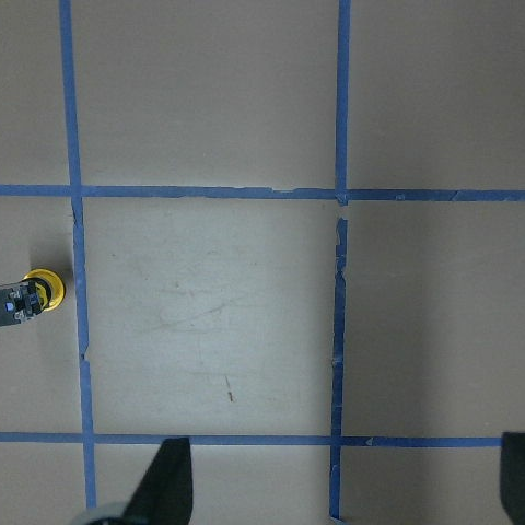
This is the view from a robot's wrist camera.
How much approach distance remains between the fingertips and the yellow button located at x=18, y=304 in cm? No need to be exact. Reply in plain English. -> Along where the gripper points, the separation between its tips and the yellow button located at x=18, y=304 is 24 cm.
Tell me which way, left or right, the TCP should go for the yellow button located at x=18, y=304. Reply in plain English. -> The yellow button located at x=18, y=304 is positioned to the gripper's left.
